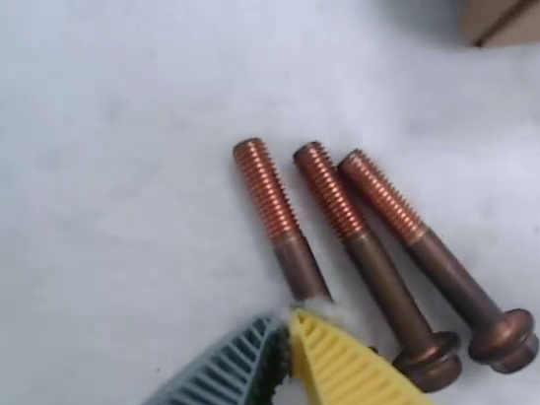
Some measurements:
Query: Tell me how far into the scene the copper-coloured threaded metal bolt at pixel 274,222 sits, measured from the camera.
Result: 4.8 inches
